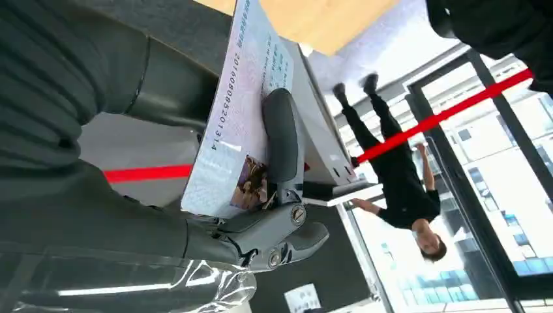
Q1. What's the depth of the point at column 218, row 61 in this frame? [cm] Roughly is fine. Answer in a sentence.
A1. The point at column 218, row 61 sits 182 cm from the camera.

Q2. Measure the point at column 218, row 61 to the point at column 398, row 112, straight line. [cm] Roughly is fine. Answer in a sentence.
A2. The actual distance between the point at column 218, row 61 and the point at column 398, row 112 is close to 265 cm.

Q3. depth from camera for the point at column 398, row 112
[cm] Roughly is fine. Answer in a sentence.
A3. The distance from the camera to the point at column 398, row 112 comes out to 362 cm.

